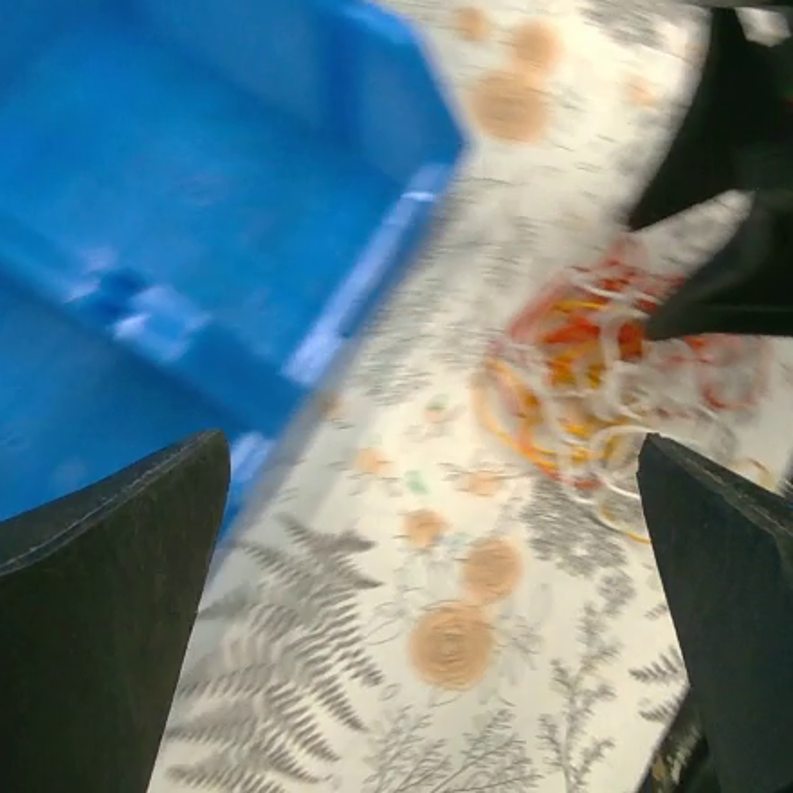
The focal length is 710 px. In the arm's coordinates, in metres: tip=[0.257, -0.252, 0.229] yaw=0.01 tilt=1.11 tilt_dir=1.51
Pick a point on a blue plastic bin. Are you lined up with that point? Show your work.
Blue plastic bin: at (168, 157)
Spot straight below the gripper: (386, 497)
Offset right in the image: about -0.118 m
Offset up in the image: about 0.174 m
Image right, in the arm's axes = (cos(yaw), sin(yaw)) = (cos(0.01), sin(0.01)) = (1.000, 0.010)
Image up, in the arm's axes = (-sin(yaw), cos(yaw)) = (-0.010, 1.000)
Move = offset right * image right + offset up * image up = -0.118 * (1.000, 0.010) + 0.174 * (-0.010, 1.000) = (-0.120, 0.173) m
Target = tip + move = (0.257, -0.252) + (-0.120, 0.173) = (0.137, -0.079) m
Distance to move = sqrt((-0.120)^2 + 0.173^2) = 0.211 m
Lined up (within 0.02 m)? 0.211 >= 0.02, so no
